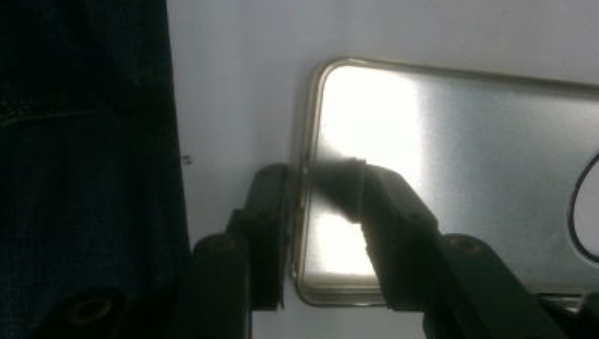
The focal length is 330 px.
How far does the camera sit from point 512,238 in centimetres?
13.1

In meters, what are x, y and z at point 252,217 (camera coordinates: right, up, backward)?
(-0.010, -0.010, -0.073)

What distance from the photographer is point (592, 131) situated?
0.125 metres

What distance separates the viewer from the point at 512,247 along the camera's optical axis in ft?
0.434

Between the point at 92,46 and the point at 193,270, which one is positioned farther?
the point at 92,46

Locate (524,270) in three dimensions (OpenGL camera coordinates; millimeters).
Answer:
(91, -41, -136)

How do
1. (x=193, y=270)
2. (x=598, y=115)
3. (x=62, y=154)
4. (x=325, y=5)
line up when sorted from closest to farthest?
1. (x=193, y=270)
2. (x=325, y=5)
3. (x=598, y=115)
4. (x=62, y=154)

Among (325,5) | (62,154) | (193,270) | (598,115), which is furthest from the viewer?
(62,154)

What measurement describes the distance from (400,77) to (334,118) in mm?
26

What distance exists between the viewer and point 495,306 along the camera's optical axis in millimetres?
51

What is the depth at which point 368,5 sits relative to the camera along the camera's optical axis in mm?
102

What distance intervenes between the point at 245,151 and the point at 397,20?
6.3 centimetres

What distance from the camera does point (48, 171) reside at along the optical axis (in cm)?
14.1

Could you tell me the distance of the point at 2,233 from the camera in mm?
132

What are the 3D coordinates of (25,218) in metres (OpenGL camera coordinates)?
(-0.114, -0.020, -0.136)

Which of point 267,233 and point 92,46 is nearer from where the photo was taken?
point 267,233

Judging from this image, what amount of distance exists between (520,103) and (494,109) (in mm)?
10

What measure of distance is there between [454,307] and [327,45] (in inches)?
3.16

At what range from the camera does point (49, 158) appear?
5.56 inches

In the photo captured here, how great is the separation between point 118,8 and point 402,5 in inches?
4.97

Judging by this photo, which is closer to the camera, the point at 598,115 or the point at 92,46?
the point at 598,115

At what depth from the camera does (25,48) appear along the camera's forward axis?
134mm

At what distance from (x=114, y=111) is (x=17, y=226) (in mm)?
66
